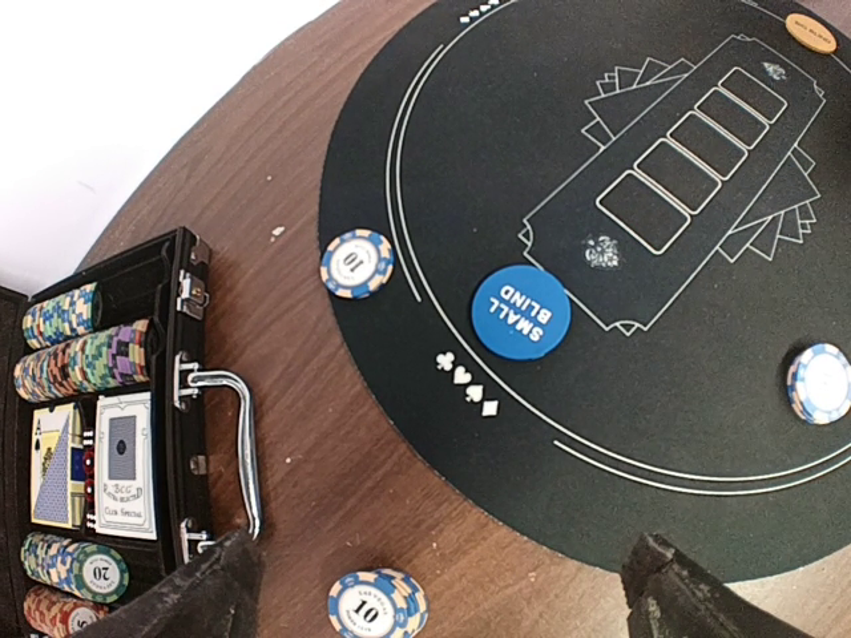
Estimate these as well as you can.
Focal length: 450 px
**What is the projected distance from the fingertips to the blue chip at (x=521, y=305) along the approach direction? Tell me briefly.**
Around 14.1cm forward.

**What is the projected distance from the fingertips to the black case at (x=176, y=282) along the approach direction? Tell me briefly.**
Around 16.5cm forward.

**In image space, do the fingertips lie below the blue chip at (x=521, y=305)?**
Yes.

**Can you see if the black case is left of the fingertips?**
Yes.

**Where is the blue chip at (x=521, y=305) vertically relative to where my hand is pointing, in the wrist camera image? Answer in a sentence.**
That's 0.9cm up, gripper frame.

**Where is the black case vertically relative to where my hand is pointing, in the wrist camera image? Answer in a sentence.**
The black case is 1.6cm up.

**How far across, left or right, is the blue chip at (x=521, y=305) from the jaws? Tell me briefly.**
Maybe 3.9cm right.

